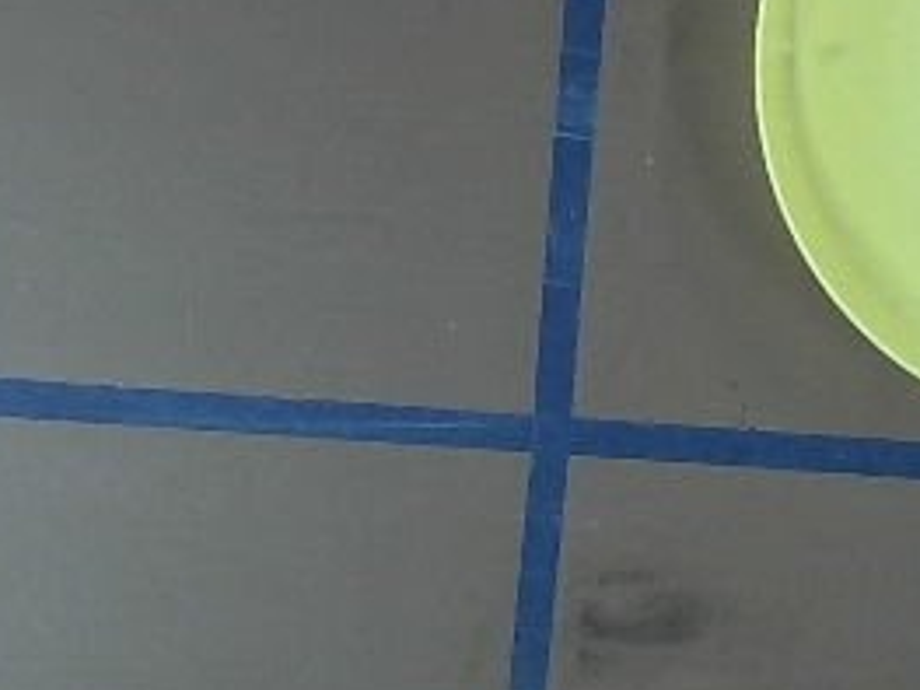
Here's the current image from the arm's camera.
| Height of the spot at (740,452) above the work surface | 0 mm |
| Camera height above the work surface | 400 mm |
